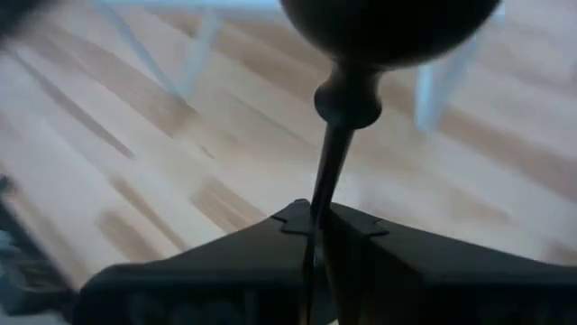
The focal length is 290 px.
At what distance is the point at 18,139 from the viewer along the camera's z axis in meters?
0.399

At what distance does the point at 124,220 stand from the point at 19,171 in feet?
0.601

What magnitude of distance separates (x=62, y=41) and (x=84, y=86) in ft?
0.380

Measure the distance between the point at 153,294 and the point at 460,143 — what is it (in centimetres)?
33.7

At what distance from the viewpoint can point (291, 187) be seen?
314 millimetres

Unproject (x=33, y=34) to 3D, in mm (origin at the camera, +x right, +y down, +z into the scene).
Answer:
(-421, -214, 479)

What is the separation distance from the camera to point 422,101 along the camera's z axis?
0.332 m

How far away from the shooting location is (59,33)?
471 millimetres

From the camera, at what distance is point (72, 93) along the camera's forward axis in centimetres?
41.4

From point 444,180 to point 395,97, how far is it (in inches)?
4.30

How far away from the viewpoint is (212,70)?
39.1cm

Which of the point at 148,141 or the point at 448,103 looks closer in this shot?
the point at 448,103

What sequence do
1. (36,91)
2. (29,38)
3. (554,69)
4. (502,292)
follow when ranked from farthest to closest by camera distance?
(29,38)
(36,91)
(554,69)
(502,292)

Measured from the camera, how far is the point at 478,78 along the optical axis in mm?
332

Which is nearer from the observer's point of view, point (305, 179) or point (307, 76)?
point (305, 179)

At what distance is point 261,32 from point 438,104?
25.1 centimetres

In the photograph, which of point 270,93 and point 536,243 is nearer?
point 536,243

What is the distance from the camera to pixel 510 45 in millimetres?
341

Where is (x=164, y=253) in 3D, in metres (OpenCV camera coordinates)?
(-0.130, 0.093, 0.305)

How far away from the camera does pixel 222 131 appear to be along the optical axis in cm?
35.3

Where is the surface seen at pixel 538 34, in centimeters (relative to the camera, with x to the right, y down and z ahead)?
(29.3, -15.2, 34.1)

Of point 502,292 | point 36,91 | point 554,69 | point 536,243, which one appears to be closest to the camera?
point 502,292

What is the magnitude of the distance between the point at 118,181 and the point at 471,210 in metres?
0.386
